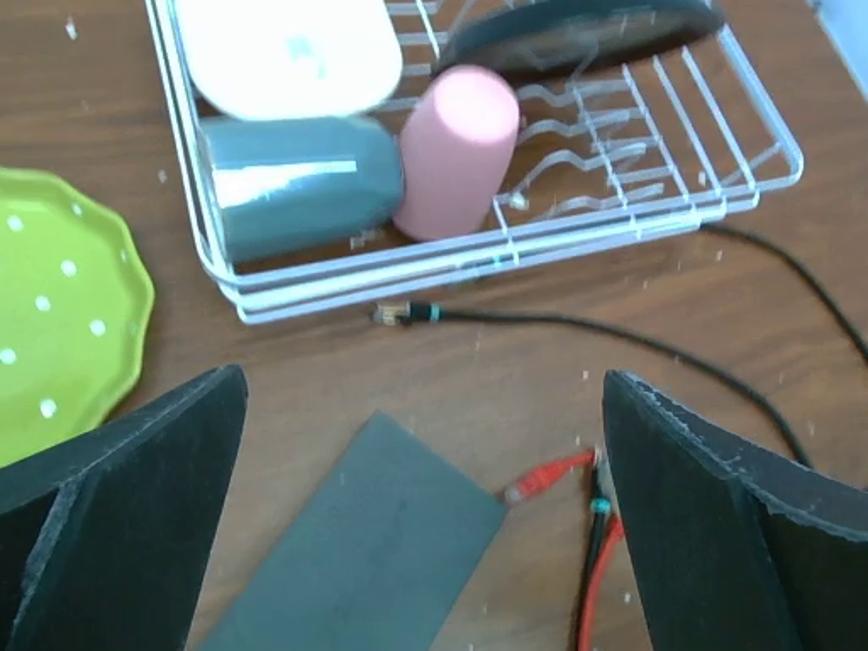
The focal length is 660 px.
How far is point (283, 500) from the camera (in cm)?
38.5
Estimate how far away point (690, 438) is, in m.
0.100
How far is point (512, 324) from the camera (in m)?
0.474
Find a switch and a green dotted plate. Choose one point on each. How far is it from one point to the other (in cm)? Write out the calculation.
Switch: pixel (355, 558), depth ≈ 36.1 cm
Green dotted plate: pixel (7, 312), depth ≈ 37.4 cm
Difference in the image plane ≈ 24.2 cm
Depth difference = 37.4 - 36.1 = 1.3 cm
Total distance = sqrt(difference in the image plane^2 + depth difference^2) = sqrt(24.2^2 + 1.3^2) = 24.2 cm
